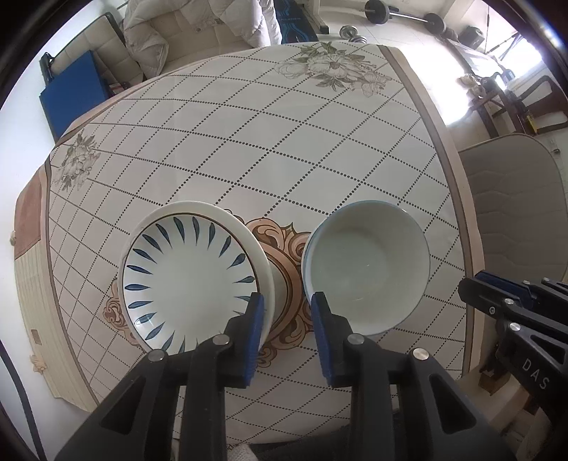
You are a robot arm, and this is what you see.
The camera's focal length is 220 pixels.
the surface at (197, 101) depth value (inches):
10.6
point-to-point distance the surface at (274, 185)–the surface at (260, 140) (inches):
2.6
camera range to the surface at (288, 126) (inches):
10.5
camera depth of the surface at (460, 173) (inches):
10.4
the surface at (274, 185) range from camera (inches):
10.4
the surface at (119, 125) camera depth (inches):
10.6
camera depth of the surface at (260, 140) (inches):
10.5
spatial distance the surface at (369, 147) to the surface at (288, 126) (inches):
4.5
